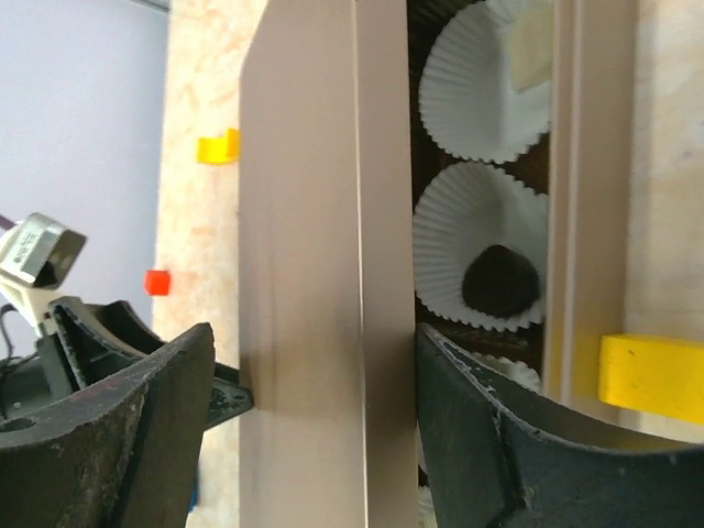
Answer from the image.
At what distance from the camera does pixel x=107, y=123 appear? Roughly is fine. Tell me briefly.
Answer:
Looks like 64 centimetres.
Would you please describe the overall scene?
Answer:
A close-up view shows dark gripper fingers around the edge of a brownish box with its lid partly covering it. Inside the box are white pleated paper cups, one with a dark brown piece and another with a pale piece. Yellow and red pieces lie on the light mottled surface around it, and part of another dark mechanical device is visible at the left.
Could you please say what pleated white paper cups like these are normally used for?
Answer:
They are normally used to hold individual sweets or small baked goods.
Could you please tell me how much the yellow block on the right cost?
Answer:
Sorry, the photo can't show that.
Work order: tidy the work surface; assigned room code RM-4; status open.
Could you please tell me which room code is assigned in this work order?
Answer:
The room code is RM-4.
